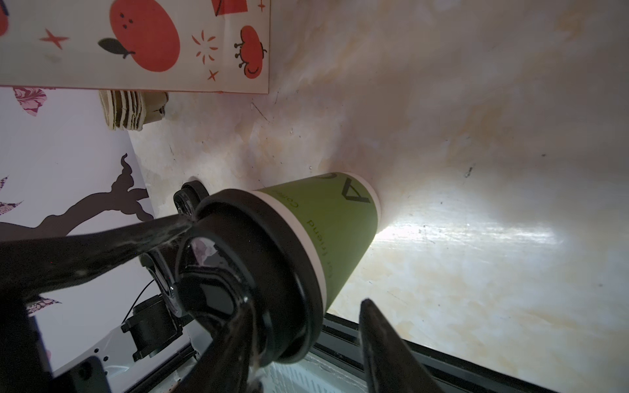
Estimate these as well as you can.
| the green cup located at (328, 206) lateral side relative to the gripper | Right. |
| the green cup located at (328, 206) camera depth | 12.6 cm. |
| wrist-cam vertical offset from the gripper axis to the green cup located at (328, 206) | 2.1 cm up. |
